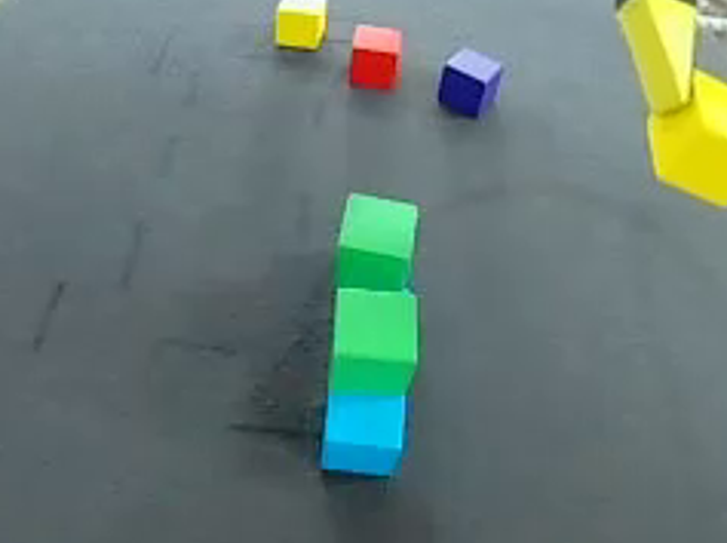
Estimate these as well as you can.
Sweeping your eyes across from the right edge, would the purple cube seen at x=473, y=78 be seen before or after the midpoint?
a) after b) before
b)
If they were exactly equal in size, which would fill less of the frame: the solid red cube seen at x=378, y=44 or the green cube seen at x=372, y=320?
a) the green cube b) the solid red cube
b)
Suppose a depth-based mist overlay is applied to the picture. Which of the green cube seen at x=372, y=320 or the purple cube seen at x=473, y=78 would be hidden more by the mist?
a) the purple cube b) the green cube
a)
